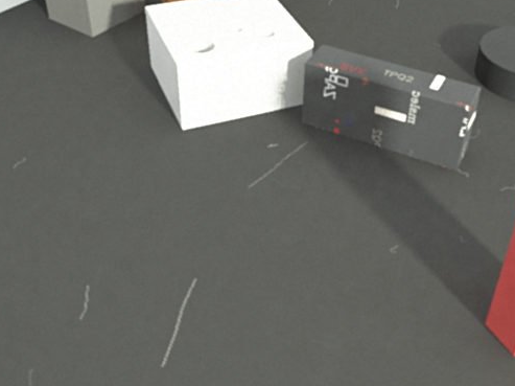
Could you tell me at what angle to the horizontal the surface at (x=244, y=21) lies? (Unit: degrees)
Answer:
Approx. 0°
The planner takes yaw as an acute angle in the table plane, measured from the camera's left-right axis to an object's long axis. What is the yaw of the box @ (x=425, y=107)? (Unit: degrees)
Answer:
Approx. 28°
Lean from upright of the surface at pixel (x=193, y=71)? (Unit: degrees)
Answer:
Approx. 0°
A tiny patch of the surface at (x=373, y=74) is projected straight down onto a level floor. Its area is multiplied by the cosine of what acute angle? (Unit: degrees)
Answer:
Approx. 2°
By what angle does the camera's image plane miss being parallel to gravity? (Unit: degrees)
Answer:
Approx. 41°
